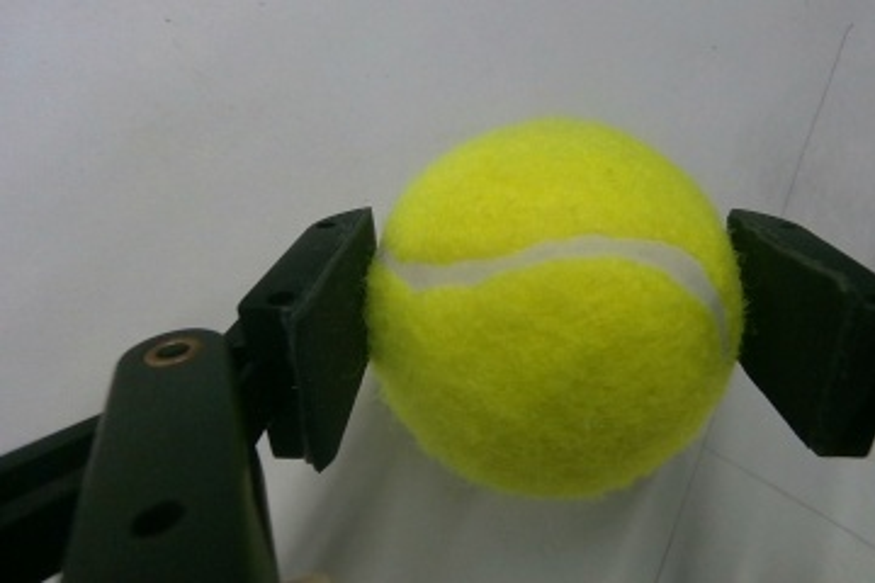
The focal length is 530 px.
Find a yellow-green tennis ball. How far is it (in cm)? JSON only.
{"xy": [555, 321], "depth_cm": 7.8}
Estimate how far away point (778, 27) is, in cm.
20.8
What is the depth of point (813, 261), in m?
0.084
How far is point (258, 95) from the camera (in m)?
0.148
